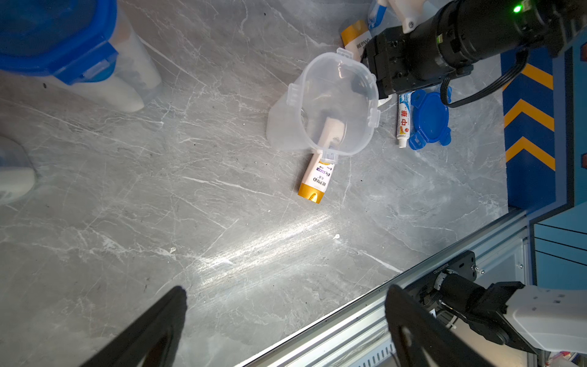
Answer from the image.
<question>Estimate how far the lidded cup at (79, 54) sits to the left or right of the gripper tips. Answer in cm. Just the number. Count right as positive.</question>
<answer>-11.5</answer>
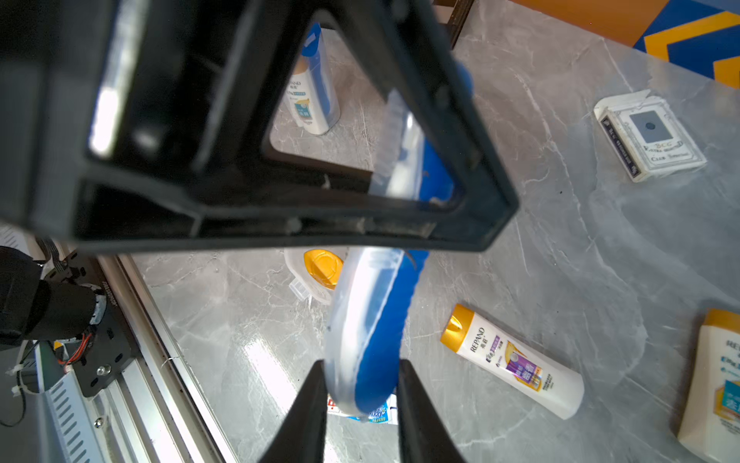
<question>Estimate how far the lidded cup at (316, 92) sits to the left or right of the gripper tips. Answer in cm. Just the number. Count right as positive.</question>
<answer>-6.2</answer>
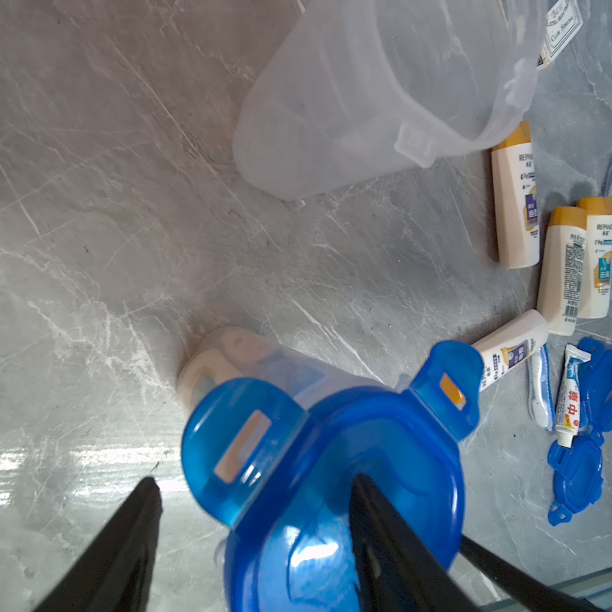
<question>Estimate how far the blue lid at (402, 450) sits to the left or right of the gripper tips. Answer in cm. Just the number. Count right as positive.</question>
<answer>4.4</answer>
